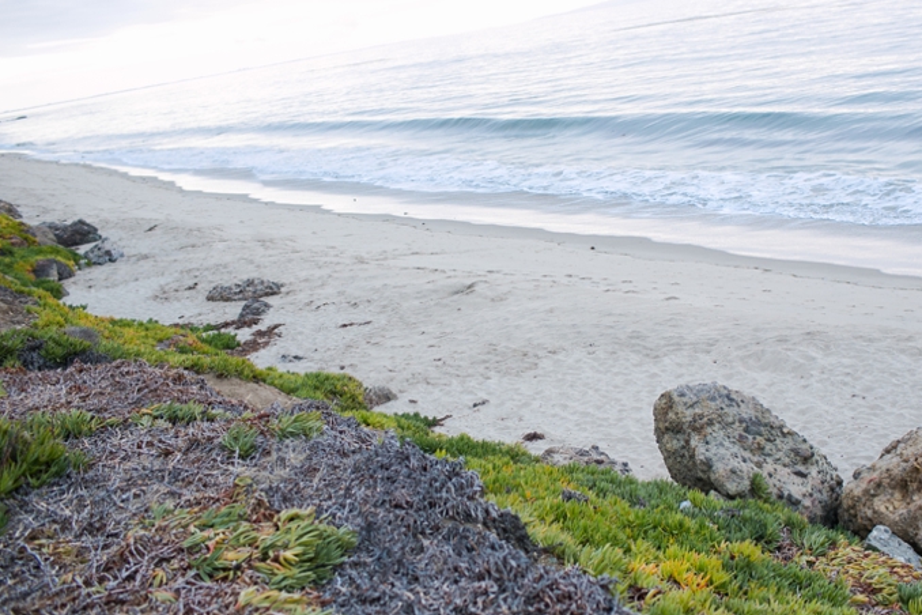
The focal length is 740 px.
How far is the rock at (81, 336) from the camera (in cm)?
761.3
